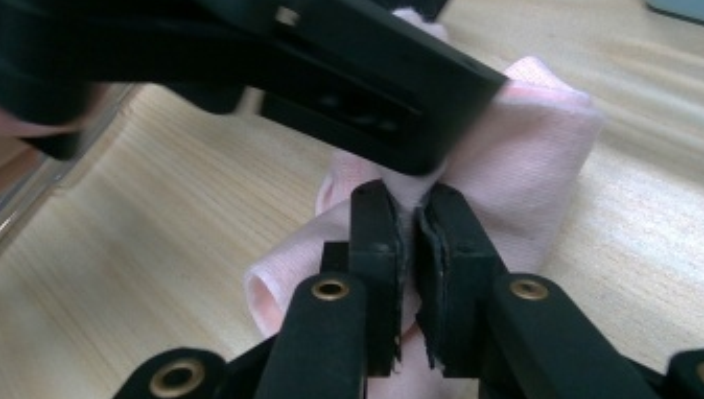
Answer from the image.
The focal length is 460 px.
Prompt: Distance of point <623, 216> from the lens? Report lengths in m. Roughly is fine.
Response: 0.11 m.

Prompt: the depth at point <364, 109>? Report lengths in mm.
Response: 82 mm.

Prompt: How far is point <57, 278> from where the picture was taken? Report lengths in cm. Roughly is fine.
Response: 17 cm.

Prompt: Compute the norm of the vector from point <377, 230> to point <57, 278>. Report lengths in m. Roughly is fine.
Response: 0.14 m.

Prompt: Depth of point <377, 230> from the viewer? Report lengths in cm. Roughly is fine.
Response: 8 cm.

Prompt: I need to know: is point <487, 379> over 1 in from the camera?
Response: Yes.

